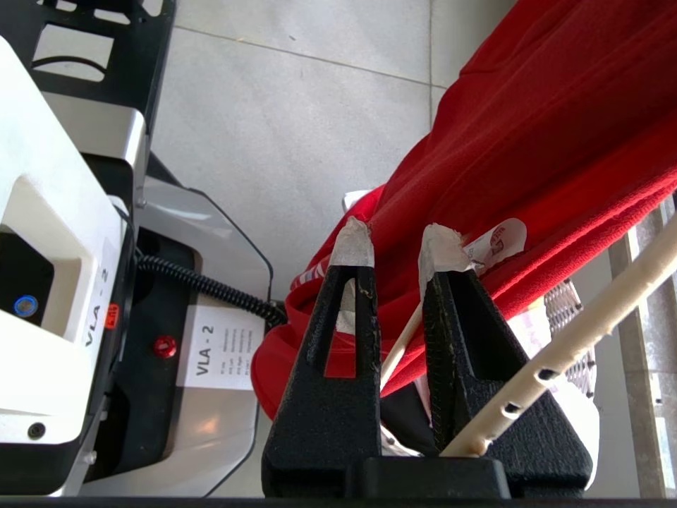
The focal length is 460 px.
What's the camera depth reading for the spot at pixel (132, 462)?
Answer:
0.541 m
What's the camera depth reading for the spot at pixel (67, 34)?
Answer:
0.465 m
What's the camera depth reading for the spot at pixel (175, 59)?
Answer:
1.017 m
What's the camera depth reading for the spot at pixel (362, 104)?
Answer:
1.071 m
